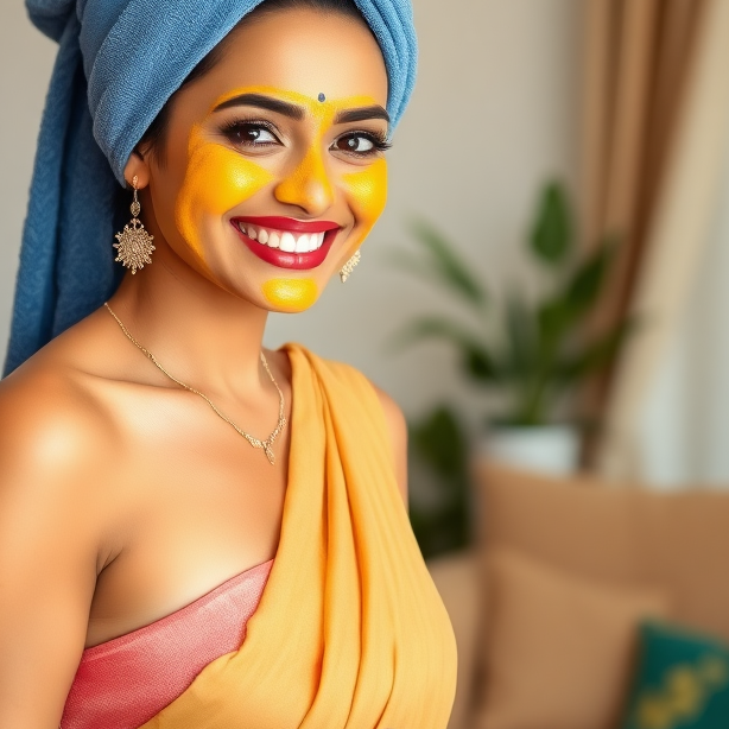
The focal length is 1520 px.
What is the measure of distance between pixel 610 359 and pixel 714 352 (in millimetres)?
272

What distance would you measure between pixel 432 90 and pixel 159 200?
113 inches

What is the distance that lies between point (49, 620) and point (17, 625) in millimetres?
25

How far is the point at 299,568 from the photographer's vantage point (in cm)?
119

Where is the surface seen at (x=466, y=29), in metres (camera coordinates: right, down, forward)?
(0.26, -0.86, 3.92)

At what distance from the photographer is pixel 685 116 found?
3.69 m

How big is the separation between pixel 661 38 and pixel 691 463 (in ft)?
3.51

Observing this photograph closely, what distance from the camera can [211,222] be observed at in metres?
1.16

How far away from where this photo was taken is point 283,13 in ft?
3.71

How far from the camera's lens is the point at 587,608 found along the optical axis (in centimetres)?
318

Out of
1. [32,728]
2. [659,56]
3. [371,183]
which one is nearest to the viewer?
[32,728]

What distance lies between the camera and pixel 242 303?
50.3 inches

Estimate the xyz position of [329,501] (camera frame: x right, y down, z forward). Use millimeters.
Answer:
(-30, 116, 1282)

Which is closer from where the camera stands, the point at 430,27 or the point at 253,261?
the point at 253,261

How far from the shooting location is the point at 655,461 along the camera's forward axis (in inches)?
155

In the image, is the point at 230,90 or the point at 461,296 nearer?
the point at 230,90

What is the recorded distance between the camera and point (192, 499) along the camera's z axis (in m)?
1.16

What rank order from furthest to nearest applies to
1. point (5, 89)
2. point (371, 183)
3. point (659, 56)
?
point (659, 56) > point (5, 89) > point (371, 183)

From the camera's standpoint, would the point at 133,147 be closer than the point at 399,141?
Yes

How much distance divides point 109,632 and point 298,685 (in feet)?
0.48

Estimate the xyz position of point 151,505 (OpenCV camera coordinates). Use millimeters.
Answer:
(-158, 104, 1126)

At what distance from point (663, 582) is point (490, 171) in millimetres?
1248

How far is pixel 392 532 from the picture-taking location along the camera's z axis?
1.31m
